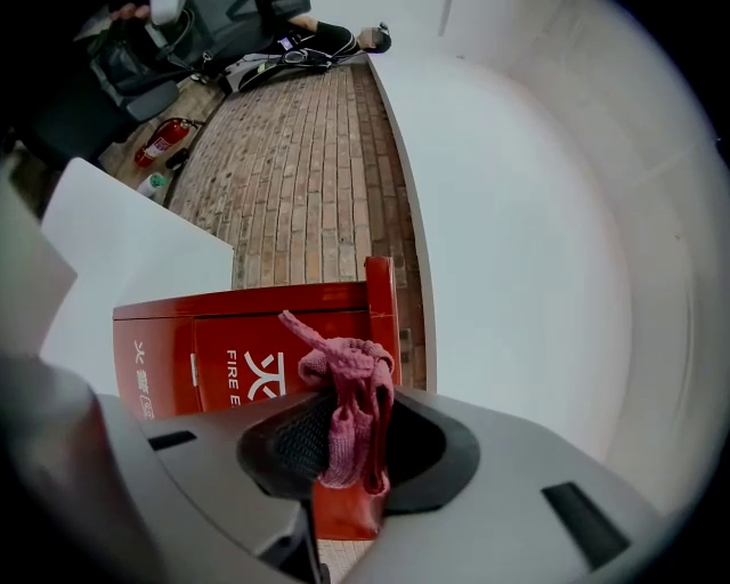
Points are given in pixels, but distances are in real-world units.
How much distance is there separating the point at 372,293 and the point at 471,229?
496mm

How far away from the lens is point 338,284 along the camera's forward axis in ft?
0.49

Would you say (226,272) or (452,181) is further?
(226,272)

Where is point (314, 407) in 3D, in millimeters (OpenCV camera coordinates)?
(-22, 52, 74)

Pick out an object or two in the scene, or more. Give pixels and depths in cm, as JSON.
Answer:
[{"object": "cloth", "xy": [347, 398], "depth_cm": 8.8}]

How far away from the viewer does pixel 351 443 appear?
0.260ft

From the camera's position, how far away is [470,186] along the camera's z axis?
0.47 m

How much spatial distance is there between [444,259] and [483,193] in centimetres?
31.7

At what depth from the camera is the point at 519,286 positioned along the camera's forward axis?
0.43 metres

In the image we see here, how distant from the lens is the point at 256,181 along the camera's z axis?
63.5cm

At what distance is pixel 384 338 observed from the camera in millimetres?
132

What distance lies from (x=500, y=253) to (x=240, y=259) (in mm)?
922

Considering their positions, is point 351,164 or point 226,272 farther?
point 351,164

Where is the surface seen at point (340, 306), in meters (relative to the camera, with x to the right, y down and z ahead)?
(-0.017, 0.006, 0.146)

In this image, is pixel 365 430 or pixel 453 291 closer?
pixel 365 430

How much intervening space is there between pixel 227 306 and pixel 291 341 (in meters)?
0.08

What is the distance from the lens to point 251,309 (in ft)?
0.48

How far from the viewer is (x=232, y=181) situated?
0.64 meters
